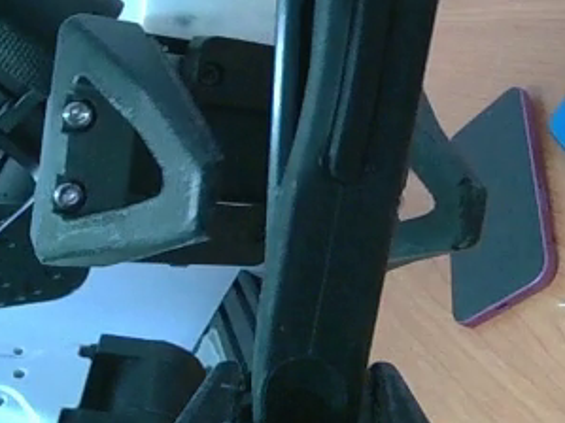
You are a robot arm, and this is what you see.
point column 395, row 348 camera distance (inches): 18.4
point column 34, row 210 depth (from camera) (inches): 7.8
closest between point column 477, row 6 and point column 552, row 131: point column 552, row 131
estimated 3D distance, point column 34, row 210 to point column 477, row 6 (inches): 18.4
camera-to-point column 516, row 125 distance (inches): 17.2
